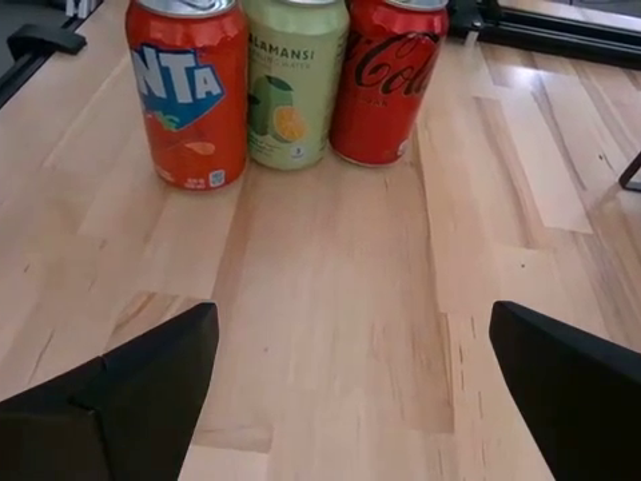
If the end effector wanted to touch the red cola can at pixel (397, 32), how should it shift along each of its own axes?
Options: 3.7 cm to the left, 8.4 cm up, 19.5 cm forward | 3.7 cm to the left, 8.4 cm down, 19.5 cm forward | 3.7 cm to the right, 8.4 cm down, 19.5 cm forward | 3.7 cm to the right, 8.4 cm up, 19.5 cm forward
3.7 cm to the right, 8.4 cm up, 19.5 cm forward
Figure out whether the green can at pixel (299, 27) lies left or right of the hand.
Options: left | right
left
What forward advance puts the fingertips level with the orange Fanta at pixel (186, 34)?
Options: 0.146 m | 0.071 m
0.146 m
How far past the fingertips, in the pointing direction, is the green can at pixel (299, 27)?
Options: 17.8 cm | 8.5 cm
17.8 cm
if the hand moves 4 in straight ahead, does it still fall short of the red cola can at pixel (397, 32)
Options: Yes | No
Yes
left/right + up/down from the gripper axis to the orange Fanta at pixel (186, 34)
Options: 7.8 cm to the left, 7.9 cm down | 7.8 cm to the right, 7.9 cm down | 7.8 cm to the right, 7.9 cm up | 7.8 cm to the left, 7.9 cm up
7.8 cm to the left, 7.9 cm up
